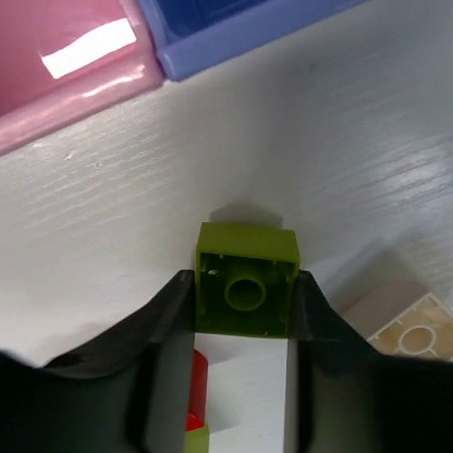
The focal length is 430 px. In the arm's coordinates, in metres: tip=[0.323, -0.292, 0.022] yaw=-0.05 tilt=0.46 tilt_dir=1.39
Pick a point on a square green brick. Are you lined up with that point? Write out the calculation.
Square green brick: pixel (247, 264)
Where the gripper would land: (234, 282)
Offset right in the image: about 0.004 m
Offset up in the image: about 0.014 m
Image right, in the arm's axes = (cos(yaw), sin(yaw)) = (cos(-0.05), sin(-0.05)) = (0.999, -0.050)
Image up, in the arm's axes = (-sin(yaw), cos(yaw)) = (0.050, 0.999)
Move = offset right * image right + offset up * image up = 0.004 * (0.999, -0.050) + 0.014 * (0.050, 0.999) = (0.005, 0.014) m
Goal = tip + move = (0.323, -0.292) + (0.005, 0.014) = (0.328, -0.278) m
Length of the move = sqrt(0.005^2 + 0.014^2) = 0.015 m
Lined up (within 0.02 m)? 0.015 < 0.02, so yes
